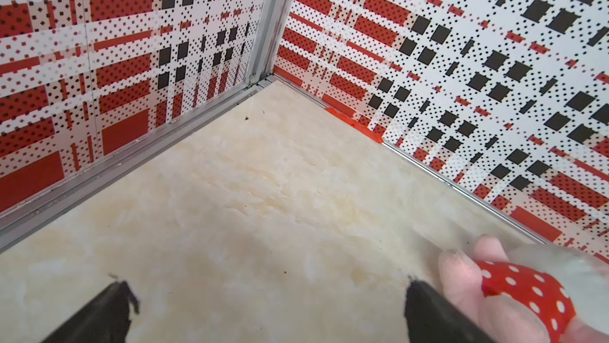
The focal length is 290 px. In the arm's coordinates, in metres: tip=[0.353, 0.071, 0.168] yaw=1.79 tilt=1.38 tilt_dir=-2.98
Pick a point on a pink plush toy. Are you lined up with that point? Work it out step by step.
Pink plush toy: pixel (518, 303)
Spot straight below the gripper: below the picture
Gap right in the picture ~ 0.237 m
Gap up in the picture ~ 0.061 m
Picture right, in the arm's axes = (cos(yaw), sin(yaw)) = (cos(1.79), sin(1.79)) = (-0.217, 0.976)
Picture up, in the arm's axes = (-sin(yaw), cos(yaw)) = (-0.976, -0.217)
Move = gap right * picture right + gap up * picture up = 0.237 * (-0.217, 0.976) + 0.061 * (-0.976, -0.217) = (-0.111, 0.218) m
New position = tip + move = (0.353, 0.071) + (-0.111, 0.218) = (0.242, 0.289) m
Length of the move = sqrt((-0.111)**2 + 0.218**2) = 0.245 m
Lined up (within 0.02 m)? 0.245 >= 0.02, so no
